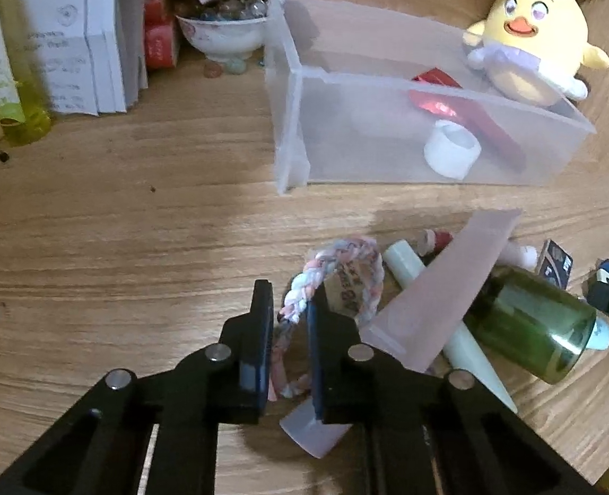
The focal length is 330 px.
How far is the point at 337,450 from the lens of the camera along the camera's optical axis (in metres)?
0.114

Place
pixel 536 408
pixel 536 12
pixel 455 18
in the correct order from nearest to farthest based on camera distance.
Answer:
pixel 536 408 < pixel 536 12 < pixel 455 18

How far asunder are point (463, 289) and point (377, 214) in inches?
3.17

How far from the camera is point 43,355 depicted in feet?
0.365

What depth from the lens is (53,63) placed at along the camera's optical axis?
6.39 inches

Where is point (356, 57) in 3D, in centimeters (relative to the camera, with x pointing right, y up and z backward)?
(5.2, 17.8, -26.9)

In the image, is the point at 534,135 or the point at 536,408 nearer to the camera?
the point at 536,408

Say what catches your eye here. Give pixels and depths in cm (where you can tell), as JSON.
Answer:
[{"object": "braided pastel cord", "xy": [333, 274]}, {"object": "wooden table", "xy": [79, 246], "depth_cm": 14.7}, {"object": "pale tube", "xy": [461, 345], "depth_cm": 13.2}, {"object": "green glass bottle", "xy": [535, 329]}, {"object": "pink card", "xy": [445, 284], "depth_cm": 12.6}]

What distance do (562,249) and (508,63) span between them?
0.757 feet

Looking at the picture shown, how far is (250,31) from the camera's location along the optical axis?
9.23 inches

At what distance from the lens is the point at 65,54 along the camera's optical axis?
159mm

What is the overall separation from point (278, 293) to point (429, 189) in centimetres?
12.8

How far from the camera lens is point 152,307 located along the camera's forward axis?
13.8 centimetres

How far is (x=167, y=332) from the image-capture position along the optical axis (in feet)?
0.435

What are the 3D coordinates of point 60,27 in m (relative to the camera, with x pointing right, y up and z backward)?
(-0.173, 0.149, -0.140)

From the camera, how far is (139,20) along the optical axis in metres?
0.187

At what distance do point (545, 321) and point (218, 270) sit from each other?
6.14 inches
